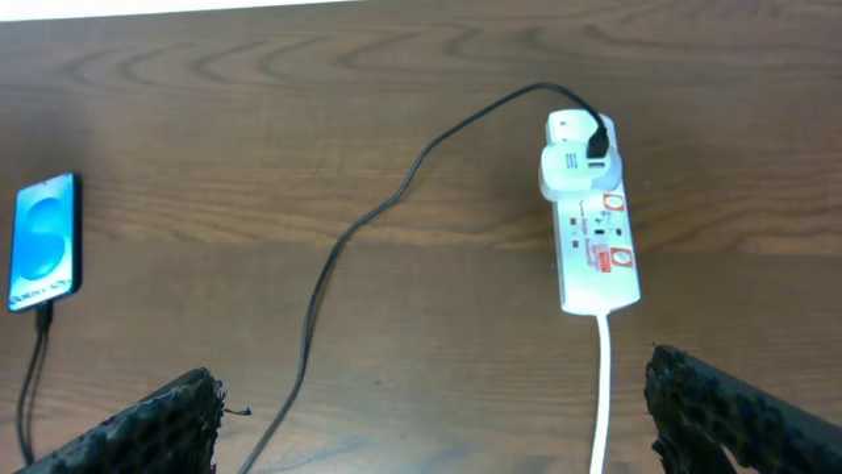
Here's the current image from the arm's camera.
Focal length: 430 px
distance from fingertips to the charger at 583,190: 32.7 cm
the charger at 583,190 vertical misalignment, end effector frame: down by 4.9 cm
